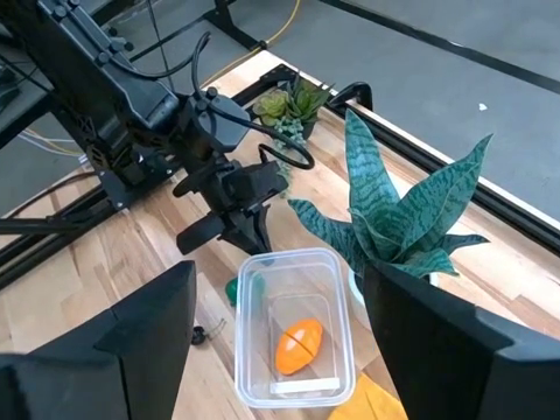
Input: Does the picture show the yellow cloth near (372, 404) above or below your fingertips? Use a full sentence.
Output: In the picture, the yellow cloth near (372, 404) is below the fingertips.
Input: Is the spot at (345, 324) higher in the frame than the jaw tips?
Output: No.
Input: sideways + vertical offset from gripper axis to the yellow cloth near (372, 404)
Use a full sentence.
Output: In the plane perpendicular to the gripper's axis, the tool must move to align with the yellow cloth near (372, 404) by 12.3 centimeters to the right and 28.4 centimeters down.
